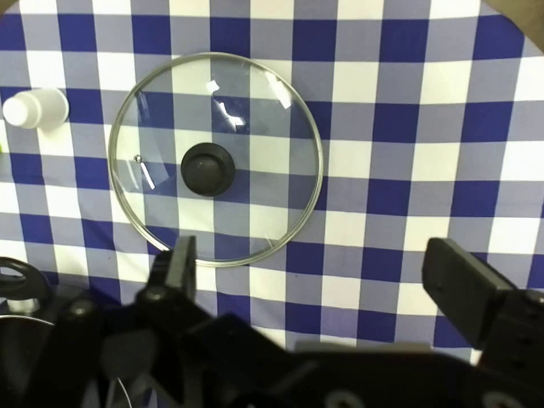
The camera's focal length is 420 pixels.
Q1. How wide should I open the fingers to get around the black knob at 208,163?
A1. 5.6cm

